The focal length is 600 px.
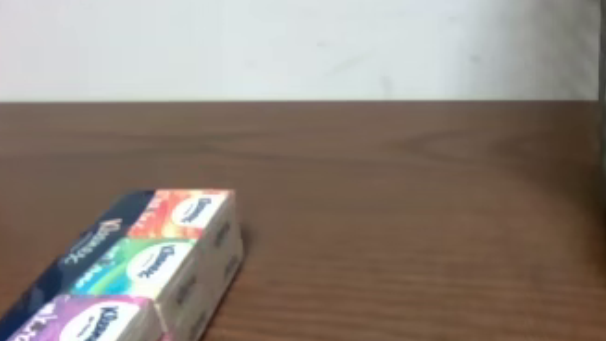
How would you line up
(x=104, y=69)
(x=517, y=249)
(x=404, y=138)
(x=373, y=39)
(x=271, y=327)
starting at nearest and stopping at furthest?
(x=271, y=327) < (x=517, y=249) < (x=404, y=138) < (x=373, y=39) < (x=104, y=69)

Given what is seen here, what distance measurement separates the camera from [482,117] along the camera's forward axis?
0.563m

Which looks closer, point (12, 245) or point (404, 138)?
point (12, 245)

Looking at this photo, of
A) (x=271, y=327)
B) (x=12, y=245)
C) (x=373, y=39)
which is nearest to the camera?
(x=271, y=327)

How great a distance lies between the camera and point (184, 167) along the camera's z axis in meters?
0.543

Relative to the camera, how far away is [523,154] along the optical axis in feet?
1.616

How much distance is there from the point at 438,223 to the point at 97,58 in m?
0.429

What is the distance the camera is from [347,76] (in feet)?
2.043

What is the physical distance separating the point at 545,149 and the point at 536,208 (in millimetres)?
98

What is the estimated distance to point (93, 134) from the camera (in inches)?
24.70

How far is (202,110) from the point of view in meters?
0.651

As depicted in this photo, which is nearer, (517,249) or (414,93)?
(517,249)

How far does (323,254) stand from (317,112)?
0.239m

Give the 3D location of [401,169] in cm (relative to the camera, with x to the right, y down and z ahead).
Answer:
(8.2, -0.1, 49.5)

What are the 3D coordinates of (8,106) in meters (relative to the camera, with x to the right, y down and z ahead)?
(-0.312, -0.068, 0.717)

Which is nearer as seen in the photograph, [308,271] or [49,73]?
[308,271]

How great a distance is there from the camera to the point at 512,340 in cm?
31.5

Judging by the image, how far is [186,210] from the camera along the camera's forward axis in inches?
14.82

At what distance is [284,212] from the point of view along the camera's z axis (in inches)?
18.11

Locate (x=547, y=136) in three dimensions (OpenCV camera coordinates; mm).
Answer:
(220, -32, 518)

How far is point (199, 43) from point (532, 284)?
0.428 m

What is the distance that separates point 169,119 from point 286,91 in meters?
0.119

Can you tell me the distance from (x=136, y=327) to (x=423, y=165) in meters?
0.282
